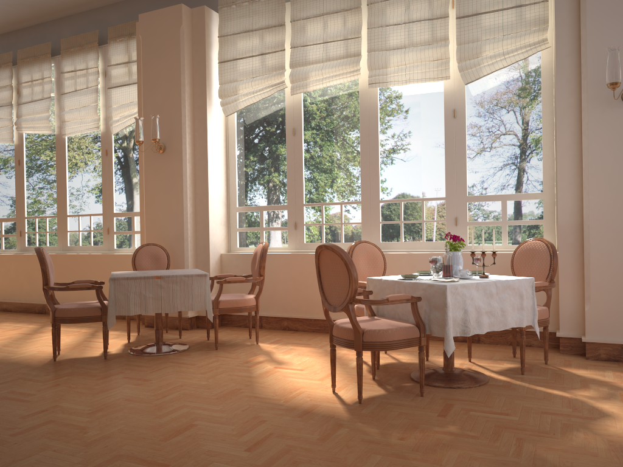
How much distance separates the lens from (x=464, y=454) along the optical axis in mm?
2371

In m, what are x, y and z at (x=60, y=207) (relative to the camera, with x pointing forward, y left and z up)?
(7.23, 3.36, 0.44)

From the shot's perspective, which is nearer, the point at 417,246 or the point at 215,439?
the point at 215,439

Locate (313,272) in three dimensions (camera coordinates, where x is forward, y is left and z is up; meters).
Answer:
(5.45, -0.02, -0.32)

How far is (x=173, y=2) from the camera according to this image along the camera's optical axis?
648cm

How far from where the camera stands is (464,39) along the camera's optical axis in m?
4.72

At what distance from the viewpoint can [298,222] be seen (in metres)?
5.68

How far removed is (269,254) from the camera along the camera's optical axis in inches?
223

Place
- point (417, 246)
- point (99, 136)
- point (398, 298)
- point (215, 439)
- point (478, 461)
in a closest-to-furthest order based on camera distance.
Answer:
1. point (478, 461)
2. point (215, 439)
3. point (398, 298)
4. point (417, 246)
5. point (99, 136)

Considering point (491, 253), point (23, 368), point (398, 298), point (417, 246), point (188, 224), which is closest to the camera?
point (398, 298)

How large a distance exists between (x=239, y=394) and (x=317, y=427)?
2.48 feet

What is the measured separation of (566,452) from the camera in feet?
7.80

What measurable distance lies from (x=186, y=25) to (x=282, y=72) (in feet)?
3.95

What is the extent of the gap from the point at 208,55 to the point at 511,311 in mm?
4154

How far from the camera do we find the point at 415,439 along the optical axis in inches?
100

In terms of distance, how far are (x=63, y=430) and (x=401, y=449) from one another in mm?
1703

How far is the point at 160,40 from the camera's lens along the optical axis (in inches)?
229

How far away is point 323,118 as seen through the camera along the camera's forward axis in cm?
555

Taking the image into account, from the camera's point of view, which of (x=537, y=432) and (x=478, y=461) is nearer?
(x=478, y=461)

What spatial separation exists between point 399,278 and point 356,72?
2.48 meters

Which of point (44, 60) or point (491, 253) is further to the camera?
point (44, 60)

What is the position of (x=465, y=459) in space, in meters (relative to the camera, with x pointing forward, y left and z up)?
(2.32, -0.66, -0.94)

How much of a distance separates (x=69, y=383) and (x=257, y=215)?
109 inches
